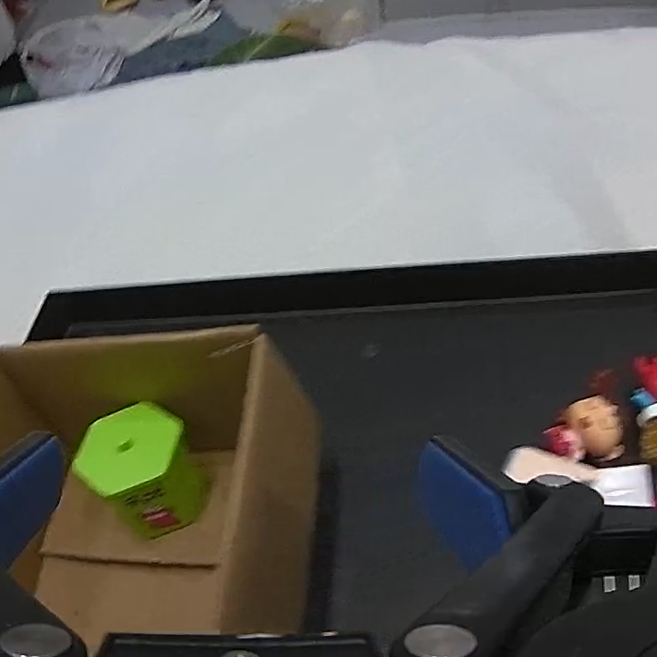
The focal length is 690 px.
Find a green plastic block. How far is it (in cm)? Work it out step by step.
Position in the image: (135, 462)
Edge pixels: (98, 420), (199, 515)
Span in pixels = sqrt((199 - 98)^2 + (515 - 420)^2) = 139 px
Real span: about 7.0 cm
Depth = focal length * real span / span in pixels = 690 * 7.0 / 139 = 34.7 cm
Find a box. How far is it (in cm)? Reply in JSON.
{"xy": [232, 571], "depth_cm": 22.7}
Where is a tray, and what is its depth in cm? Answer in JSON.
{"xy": [479, 350], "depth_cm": 37.5}
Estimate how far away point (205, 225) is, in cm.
50.7
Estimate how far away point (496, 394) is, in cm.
35.4
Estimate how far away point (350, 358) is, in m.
0.397
